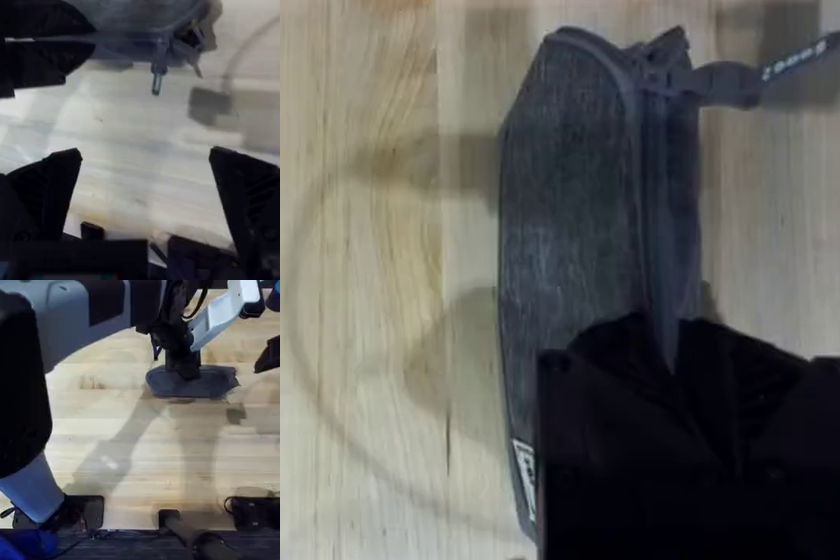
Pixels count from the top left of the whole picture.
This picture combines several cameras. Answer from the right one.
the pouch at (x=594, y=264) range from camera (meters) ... 0.198
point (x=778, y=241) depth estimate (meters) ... 0.282
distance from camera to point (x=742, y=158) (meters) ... 0.281
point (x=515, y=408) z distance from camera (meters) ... 0.215
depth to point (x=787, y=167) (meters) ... 0.281
